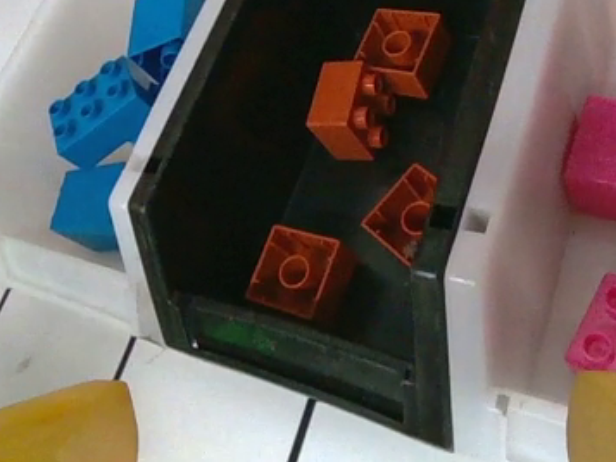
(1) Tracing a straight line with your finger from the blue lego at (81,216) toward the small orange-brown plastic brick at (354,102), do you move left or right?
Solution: Right
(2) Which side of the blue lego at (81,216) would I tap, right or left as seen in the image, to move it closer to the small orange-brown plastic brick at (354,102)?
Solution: Left
